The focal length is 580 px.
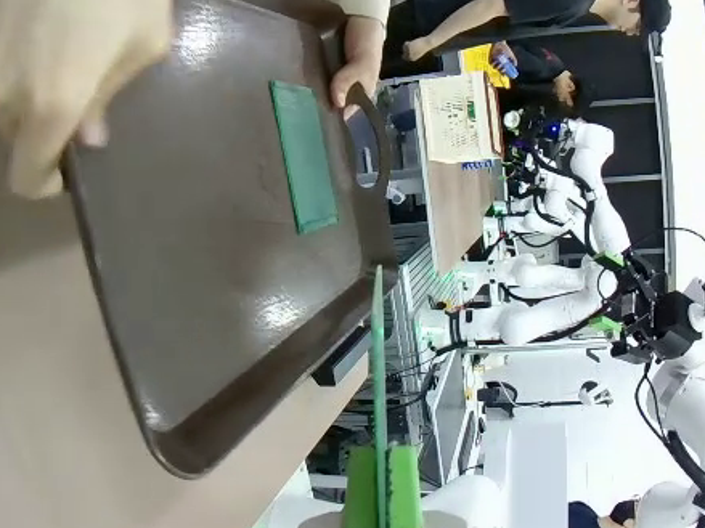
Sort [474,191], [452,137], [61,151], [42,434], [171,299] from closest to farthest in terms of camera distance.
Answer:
[61,151]
[171,299]
[42,434]
[452,137]
[474,191]

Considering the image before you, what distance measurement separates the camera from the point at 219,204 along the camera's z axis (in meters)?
0.37

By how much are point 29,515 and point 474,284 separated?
2.54 metres

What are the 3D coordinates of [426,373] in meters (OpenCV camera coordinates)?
(0.262, 0.388, 2.027)

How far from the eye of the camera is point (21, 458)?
1.207ft

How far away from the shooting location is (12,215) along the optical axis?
1.263 feet

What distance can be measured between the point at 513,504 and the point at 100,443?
2.05m

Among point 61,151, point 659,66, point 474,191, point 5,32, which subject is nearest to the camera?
point 5,32

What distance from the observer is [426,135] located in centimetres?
172.4

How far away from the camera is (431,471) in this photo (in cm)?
211.7

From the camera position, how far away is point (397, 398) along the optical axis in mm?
2049

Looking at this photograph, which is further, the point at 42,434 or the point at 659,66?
the point at 659,66

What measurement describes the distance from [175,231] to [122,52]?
119mm

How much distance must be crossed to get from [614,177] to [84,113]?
18.180 ft

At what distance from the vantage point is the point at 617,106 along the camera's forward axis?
488.6 centimetres

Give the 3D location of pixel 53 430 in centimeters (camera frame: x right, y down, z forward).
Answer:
(-23.7, 12.7, 40.2)

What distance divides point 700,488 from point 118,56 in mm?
842

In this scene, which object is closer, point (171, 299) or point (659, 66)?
point (171, 299)

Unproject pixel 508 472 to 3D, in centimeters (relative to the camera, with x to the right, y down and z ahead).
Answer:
(65.3, 87.6, 226.8)

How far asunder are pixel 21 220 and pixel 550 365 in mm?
4596

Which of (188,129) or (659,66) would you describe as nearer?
(188,129)

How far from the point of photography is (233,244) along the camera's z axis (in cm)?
37.9

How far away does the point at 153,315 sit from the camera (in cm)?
29.5
